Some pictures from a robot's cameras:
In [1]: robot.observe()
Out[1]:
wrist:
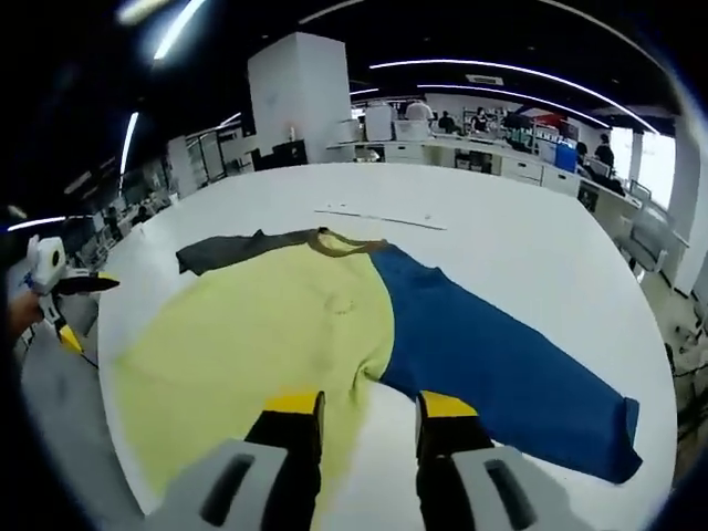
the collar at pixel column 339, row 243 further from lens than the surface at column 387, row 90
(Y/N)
N.
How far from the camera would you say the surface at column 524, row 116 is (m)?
3.12 meters.
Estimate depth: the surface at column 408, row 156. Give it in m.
2.00 meters.
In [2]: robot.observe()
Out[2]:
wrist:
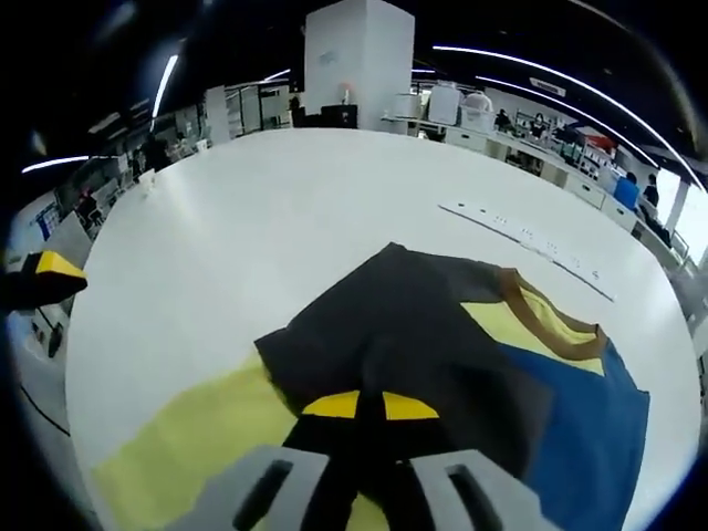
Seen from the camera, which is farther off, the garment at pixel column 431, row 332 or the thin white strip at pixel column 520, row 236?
The thin white strip.
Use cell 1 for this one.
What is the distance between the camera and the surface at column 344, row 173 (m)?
0.79 meters.
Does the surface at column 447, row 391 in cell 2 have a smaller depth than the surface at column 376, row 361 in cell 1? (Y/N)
Y.
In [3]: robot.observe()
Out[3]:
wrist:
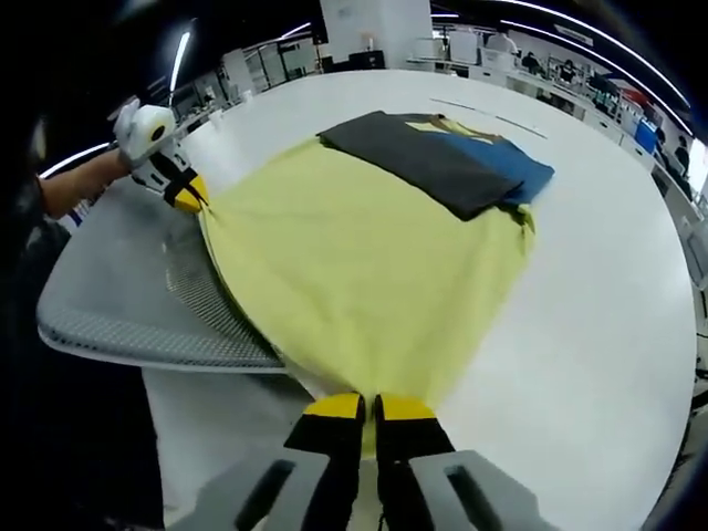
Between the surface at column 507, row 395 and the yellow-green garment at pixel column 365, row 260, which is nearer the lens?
The surface at column 507, row 395.
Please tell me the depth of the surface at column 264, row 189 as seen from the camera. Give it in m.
0.25 meters.
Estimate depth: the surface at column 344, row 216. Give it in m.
0.20 meters.
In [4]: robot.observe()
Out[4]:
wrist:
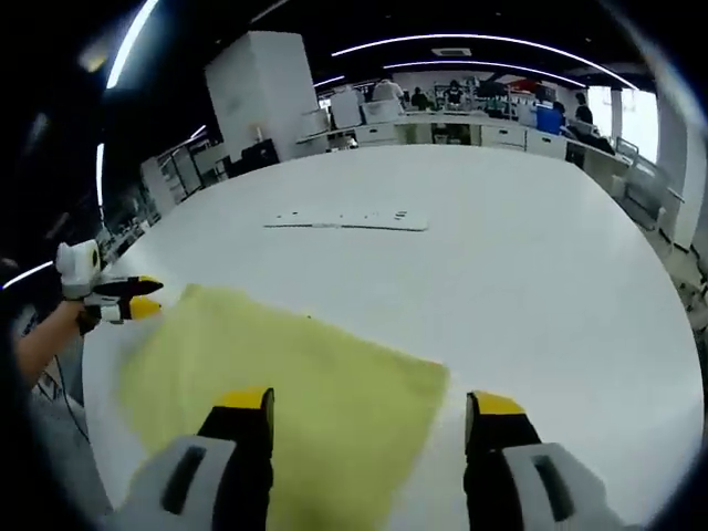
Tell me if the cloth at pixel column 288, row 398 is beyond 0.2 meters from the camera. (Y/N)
N.
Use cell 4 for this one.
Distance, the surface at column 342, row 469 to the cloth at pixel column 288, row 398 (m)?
0.07 meters.
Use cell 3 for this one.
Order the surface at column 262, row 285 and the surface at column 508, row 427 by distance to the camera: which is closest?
The surface at column 508, row 427.
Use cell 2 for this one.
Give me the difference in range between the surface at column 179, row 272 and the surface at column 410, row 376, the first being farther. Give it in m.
0.07 meters.
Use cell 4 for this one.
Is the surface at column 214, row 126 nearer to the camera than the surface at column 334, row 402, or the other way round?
The surface at column 334, row 402.
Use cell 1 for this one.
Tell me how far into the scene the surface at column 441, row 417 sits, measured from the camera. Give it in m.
0.08 meters.
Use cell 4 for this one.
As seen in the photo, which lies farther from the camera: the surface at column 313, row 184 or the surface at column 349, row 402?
The surface at column 313, row 184.
